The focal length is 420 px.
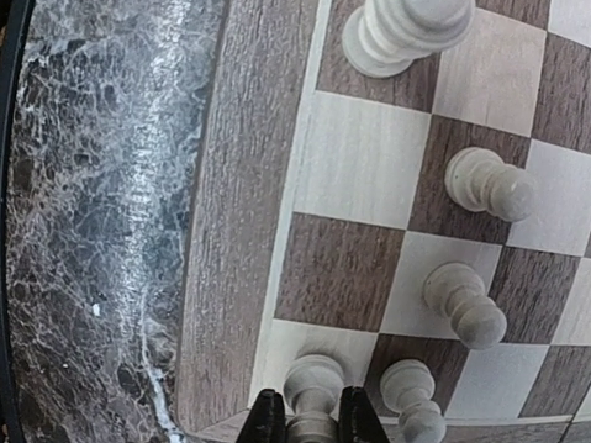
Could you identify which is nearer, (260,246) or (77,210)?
(260,246)

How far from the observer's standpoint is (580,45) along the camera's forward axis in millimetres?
93

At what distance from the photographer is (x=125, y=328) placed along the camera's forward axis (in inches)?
5.62

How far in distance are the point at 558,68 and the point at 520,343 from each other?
83 millimetres

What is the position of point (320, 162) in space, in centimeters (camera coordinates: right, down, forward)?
(0.6, -1.4, 10.3)

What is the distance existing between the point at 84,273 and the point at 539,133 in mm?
152

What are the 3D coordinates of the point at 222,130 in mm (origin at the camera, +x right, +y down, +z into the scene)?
(-18, -22, 101)

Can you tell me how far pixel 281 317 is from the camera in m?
0.113

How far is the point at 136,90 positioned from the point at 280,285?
0.243 ft

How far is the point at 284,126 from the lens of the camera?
101 mm

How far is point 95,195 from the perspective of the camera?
0.130 m

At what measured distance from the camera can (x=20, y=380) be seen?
0.151 meters

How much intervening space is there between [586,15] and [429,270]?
3.45 inches

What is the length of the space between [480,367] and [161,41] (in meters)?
0.141

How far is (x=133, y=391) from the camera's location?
15.0 centimetres

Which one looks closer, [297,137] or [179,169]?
[297,137]

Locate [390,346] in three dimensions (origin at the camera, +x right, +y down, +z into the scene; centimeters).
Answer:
(2.7, 3.6, 11.6)

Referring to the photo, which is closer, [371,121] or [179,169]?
[371,121]

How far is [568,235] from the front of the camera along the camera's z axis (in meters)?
0.107

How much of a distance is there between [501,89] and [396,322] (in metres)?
0.069

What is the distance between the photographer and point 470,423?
4.90 inches
